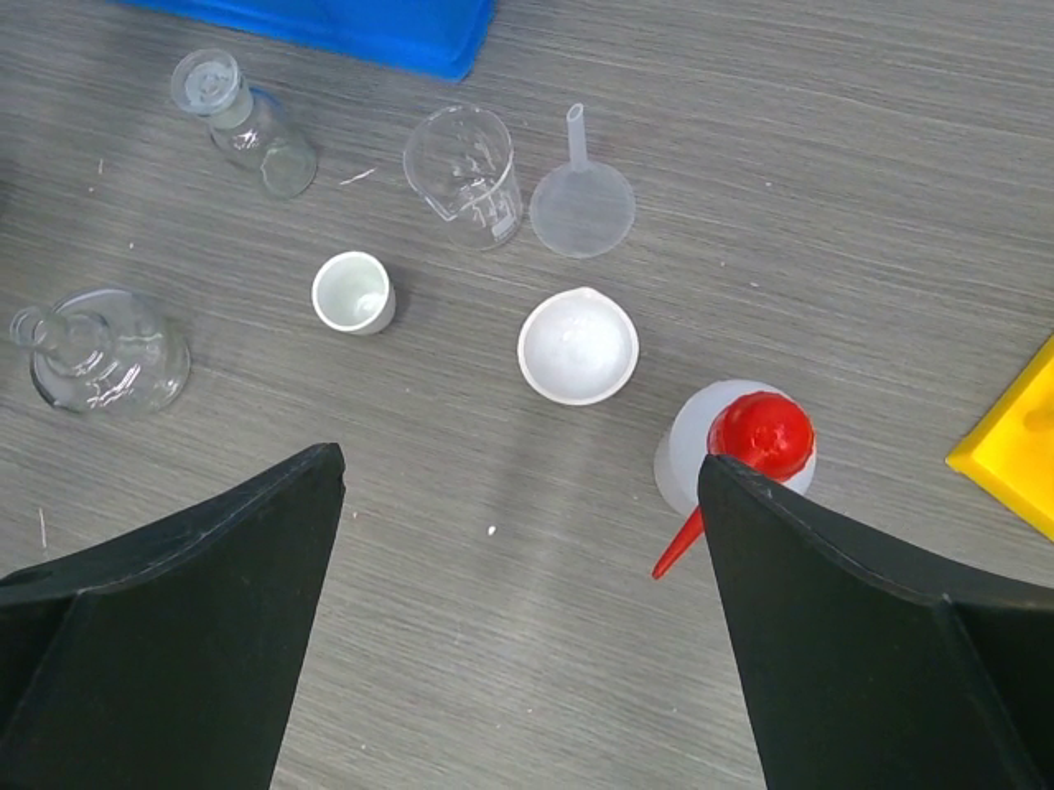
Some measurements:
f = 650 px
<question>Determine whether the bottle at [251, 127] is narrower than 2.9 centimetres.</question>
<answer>No</answer>
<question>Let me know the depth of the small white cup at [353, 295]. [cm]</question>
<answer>Its depth is about 37.7 centimetres.</answer>
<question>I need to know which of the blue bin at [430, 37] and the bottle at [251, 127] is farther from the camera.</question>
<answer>My answer is the blue bin.</answer>
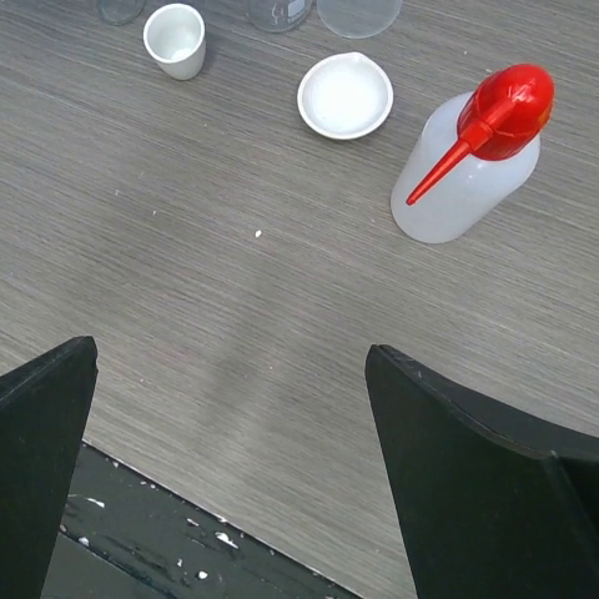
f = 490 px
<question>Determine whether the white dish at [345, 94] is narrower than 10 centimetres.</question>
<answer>Yes</answer>
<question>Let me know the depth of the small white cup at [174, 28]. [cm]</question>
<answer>Its depth is about 35.9 centimetres.</answer>
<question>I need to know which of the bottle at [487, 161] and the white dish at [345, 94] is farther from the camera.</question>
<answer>My answer is the white dish.</answer>
